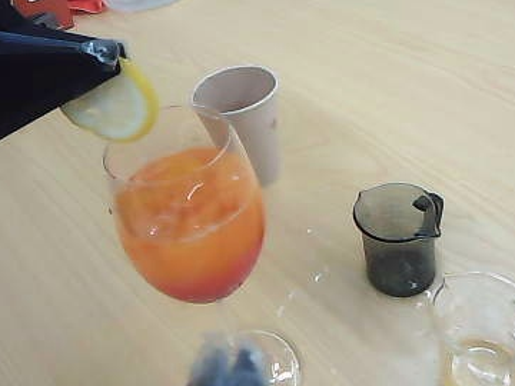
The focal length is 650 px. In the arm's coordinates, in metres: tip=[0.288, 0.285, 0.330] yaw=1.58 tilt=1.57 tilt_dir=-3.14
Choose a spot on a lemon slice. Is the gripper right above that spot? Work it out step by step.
Lemon slice: at (118, 110)
Going straight down, the gripper lands: below the picture
Error right in the picture ≈ -0.087 m
Error up in the picture ≈ 0.200 m
Picture right, in the arm's axes = (cos(yaw), sin(yaw)) = (cos(1.58), sin(1.58)) = (-0.009, 1.000)
Picture up, in the arm's axes = (-sin(yaw), cos(yaw)) = (-1.000, -0.009)
Move = error right × picture right + error up × picture up = -0.087 × (-0.009, 1.000) + 0.200 × (-1.000, -0.009) = (-0.199, -0.089) m
Goal = tip + move = (0.288, 0.285) + (-0.199, -0.089) = (0.089, 0.196) m
Distance to move = √((-0.199)² + (-0.089)²) = 0.218 m
Lined up (within 0.02 m)? 0.218 ≥ 0.02, so no
